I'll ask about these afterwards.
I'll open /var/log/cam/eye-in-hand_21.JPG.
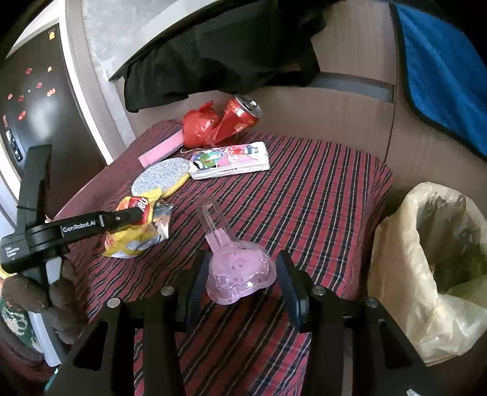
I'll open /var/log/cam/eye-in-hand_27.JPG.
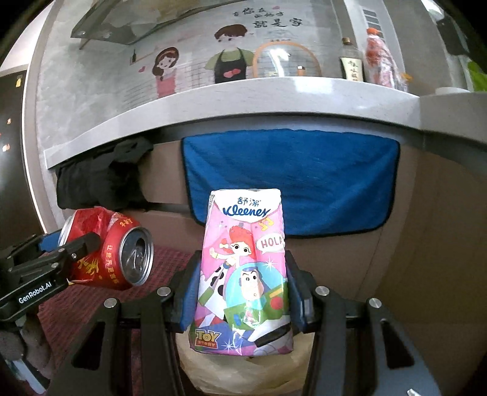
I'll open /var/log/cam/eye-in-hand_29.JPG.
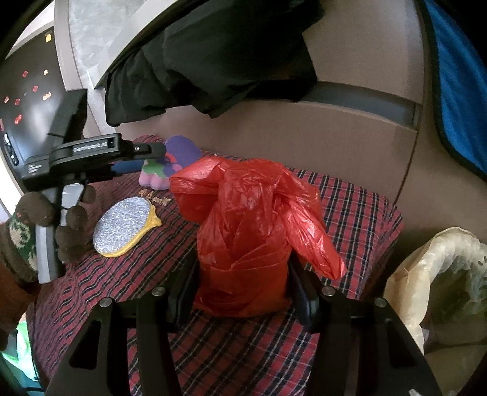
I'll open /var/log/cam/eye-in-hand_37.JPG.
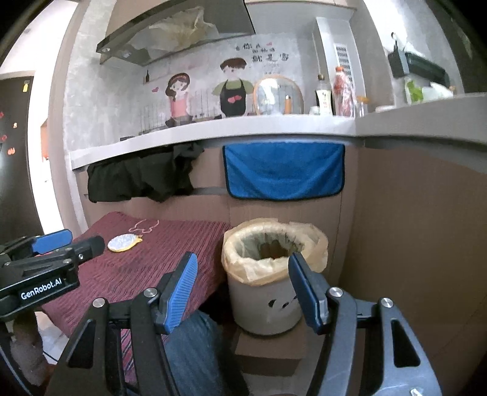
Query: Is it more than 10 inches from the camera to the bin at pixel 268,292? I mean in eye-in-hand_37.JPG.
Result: Yes
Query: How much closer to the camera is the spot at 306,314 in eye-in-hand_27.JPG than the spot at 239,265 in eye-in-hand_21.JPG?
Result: 2.1 inches
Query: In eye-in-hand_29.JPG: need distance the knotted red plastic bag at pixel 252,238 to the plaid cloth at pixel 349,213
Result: 5.6 inches
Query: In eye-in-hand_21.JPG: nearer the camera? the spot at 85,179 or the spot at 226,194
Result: The spot at 226,194
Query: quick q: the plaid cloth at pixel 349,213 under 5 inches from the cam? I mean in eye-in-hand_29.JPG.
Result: No
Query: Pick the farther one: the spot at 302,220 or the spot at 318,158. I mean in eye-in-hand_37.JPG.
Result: The spot at 302,220
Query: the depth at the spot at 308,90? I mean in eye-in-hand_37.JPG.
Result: 34.8 inches
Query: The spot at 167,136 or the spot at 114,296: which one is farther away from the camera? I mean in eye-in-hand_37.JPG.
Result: The spot at 167,136
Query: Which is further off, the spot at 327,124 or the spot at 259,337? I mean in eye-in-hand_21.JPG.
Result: The spot at 327,124
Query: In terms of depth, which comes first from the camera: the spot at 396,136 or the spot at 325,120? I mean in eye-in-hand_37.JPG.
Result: The spot at 396,136
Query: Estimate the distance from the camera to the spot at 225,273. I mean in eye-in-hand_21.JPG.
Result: 4.6 inches
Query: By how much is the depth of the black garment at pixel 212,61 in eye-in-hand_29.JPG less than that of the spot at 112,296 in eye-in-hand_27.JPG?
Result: 4.8 inches
